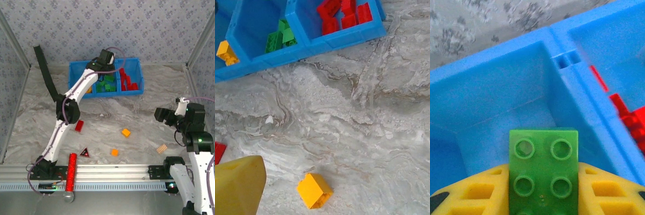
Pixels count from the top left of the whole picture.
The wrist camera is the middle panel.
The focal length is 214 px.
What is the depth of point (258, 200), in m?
0.09
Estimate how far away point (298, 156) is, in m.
0.38
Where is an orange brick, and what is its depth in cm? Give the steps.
Position in the image: (313, 191)
Opposite edges: (302, 199), (325, 181)
Apparent size = sqrt((325 - 302)^2 + (199 - 181)^2) = 29 px
True size ≈ 4.3 cm
Depth = focal length * true size / apparent size = 214 * 4.3 / 29 = 31.7 cm
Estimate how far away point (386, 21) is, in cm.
43.1
